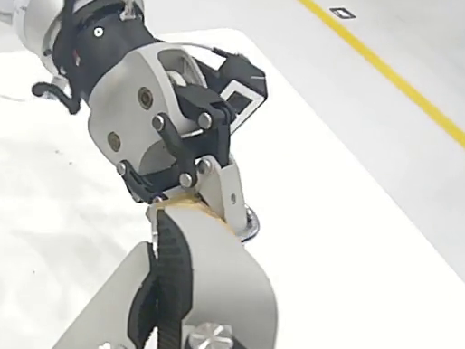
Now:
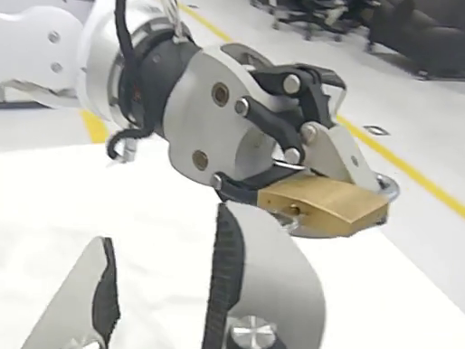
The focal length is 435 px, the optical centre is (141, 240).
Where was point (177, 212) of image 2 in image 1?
hidden
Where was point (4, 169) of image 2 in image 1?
out of view
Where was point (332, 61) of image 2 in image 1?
out of view
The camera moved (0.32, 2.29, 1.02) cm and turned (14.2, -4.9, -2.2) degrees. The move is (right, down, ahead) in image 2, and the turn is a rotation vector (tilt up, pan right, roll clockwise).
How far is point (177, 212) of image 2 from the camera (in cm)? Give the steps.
Match in image 1: hidden, so can't triangulate
Depth ≈ 55.1 cm
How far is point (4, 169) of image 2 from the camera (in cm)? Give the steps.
Match in image 1: out of view, so can't triangulate
Depth ≈ 59.7 cm
